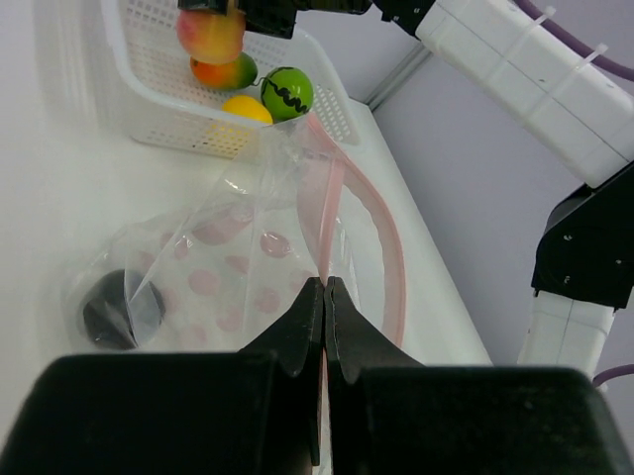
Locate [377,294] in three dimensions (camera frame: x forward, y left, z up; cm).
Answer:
(57.4, -8.3, -8.3)

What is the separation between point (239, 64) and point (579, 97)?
1.455 feet

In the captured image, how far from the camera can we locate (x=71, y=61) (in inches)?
17.80

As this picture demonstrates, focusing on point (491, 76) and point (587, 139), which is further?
point (491, 76)

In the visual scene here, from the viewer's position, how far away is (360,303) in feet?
1.763

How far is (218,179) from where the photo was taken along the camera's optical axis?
0.496 metres

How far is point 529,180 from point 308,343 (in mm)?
716

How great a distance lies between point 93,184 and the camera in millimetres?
390

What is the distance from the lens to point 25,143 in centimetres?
36.8

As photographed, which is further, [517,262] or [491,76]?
[517,262]

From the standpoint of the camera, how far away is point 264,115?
0.504 metres

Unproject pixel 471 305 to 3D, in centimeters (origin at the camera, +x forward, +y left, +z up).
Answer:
(74.9, -28.9, -13.0)

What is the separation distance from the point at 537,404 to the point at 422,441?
0.034 ft

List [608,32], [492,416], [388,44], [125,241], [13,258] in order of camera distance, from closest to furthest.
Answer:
[492,416]
[13,258]
[125,241]
[608,32]
[388,44]

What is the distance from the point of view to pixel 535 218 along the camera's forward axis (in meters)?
0.674

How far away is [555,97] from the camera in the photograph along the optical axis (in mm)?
267

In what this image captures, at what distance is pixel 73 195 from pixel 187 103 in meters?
0.142

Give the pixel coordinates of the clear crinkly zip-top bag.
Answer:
[213, 252]
